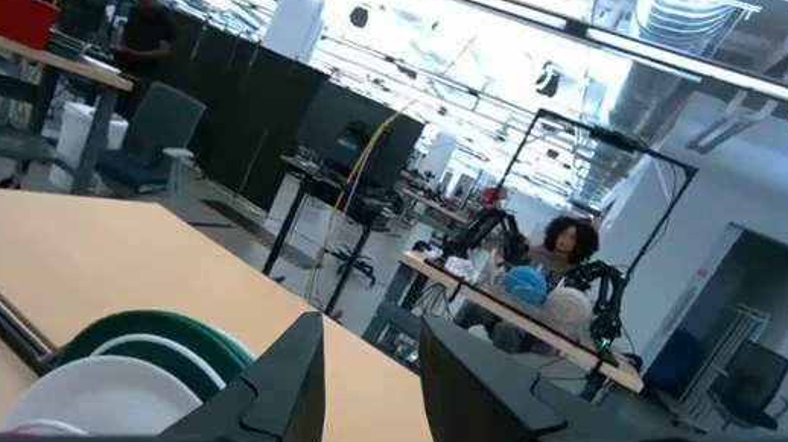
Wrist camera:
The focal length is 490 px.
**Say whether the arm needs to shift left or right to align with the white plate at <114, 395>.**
left

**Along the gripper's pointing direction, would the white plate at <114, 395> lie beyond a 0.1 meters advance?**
yes

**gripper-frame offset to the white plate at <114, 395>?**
0.186 meters to the left, 0.193 meters down and 0.236 meters forward

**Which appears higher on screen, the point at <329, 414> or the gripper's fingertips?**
the gripper's fingertips

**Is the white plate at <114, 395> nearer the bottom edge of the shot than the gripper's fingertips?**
yes

